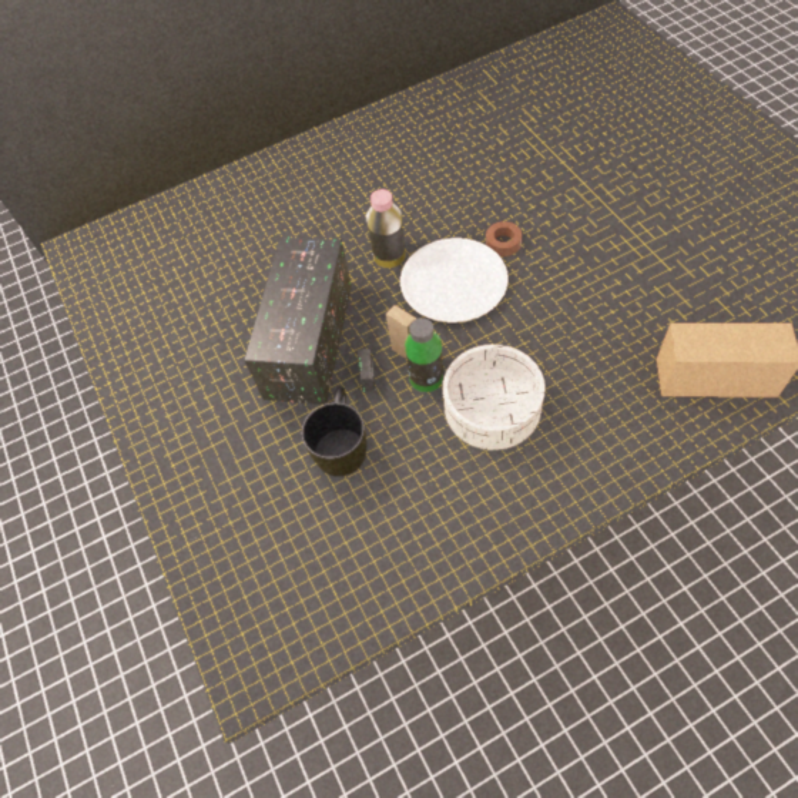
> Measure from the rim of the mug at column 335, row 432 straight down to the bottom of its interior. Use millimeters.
63 millimetres
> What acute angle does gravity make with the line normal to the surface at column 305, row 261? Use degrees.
0°
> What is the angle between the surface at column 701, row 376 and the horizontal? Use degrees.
90°
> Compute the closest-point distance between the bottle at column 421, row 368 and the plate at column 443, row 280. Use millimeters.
68 millimetres
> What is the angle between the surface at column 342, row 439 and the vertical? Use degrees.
90°
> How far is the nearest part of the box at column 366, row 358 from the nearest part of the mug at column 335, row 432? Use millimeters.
27 millimetres
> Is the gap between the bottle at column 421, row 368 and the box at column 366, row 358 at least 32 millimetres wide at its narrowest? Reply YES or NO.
YES
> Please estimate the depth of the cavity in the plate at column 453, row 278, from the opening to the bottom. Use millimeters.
11 millimetres
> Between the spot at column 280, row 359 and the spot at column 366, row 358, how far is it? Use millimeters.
132 millimetres
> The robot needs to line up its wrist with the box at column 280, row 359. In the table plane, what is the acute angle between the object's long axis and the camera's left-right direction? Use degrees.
82°
